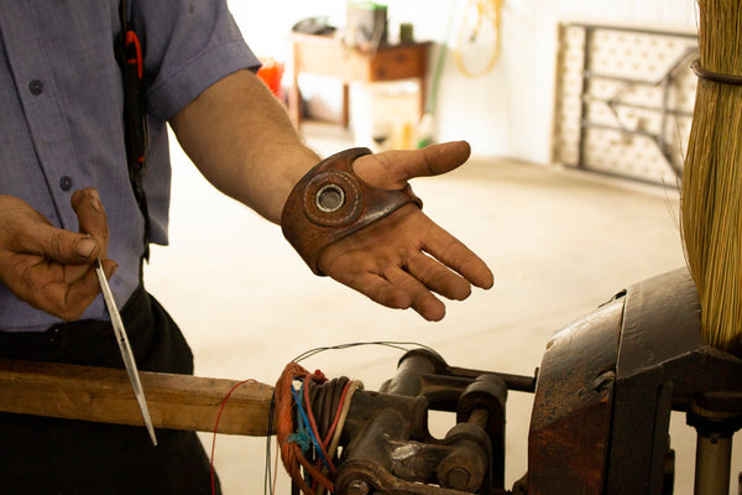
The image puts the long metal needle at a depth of 1.2m.
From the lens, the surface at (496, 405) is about 1.3m away.
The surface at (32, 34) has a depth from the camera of 1.4m.
